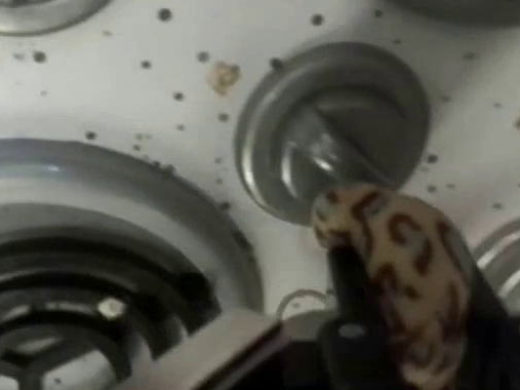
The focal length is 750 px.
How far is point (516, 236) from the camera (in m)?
0.236
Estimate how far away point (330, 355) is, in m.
0.116
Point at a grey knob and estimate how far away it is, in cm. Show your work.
Location: (332, 129)
Edges: (237, 164), (423, 91)
Size in the image = √((423 − 237)² + (164 − 91)²) = 200 px
Physical size ≈ 5.3 cm
Depth = focal length × physical size ÷ size in the image = 750 × 5.3 ÷ 200 = 19.9 cm
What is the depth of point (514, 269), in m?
0.241
